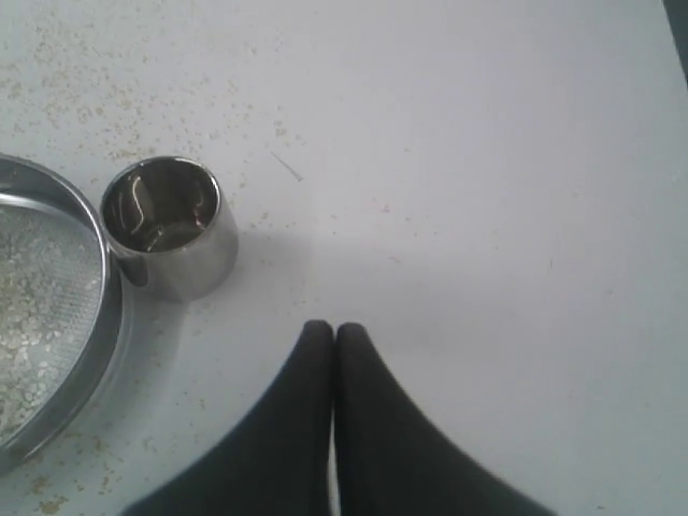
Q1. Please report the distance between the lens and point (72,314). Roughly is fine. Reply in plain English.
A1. Measured from the camera, point (72,314) is 36 cm away.

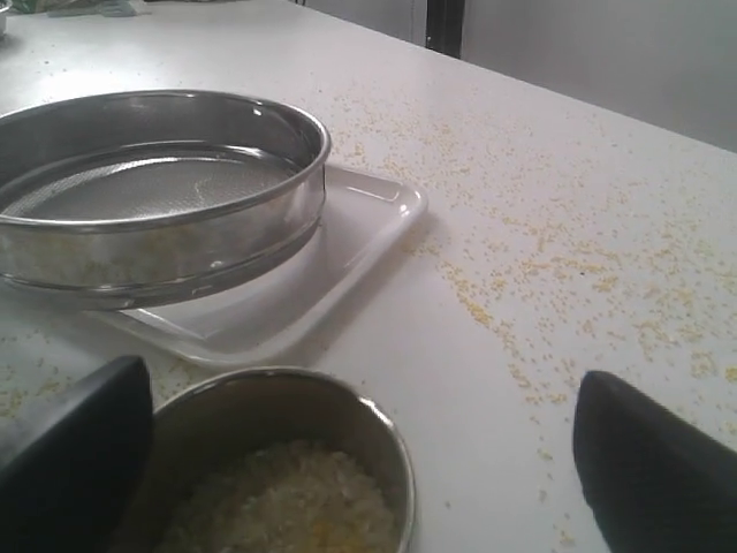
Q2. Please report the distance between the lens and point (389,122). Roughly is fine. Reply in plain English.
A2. Measured from the camera, point (389,122) is 52 cm away.

